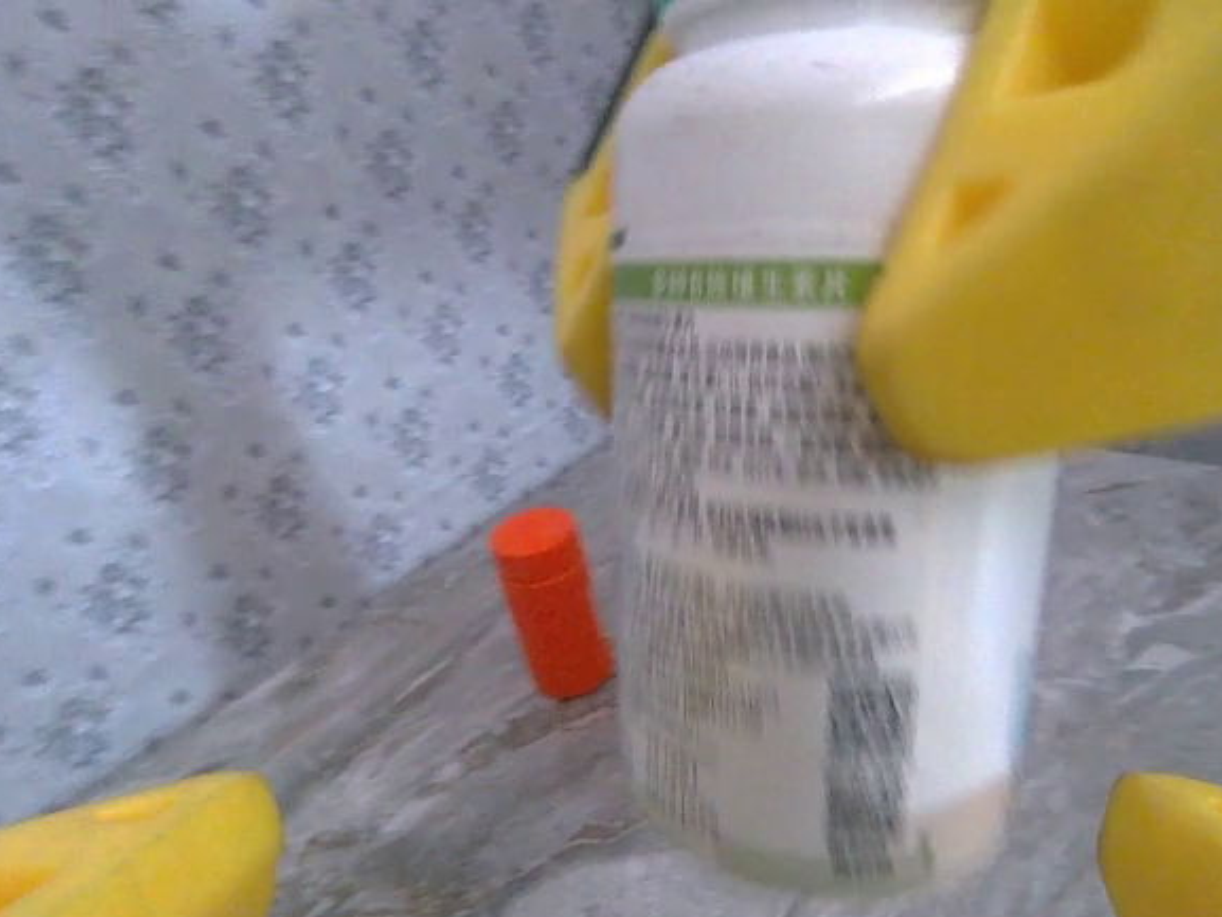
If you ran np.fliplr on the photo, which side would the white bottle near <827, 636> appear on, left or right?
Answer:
left
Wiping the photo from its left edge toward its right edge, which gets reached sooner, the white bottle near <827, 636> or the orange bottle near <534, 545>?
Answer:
the orange bottle
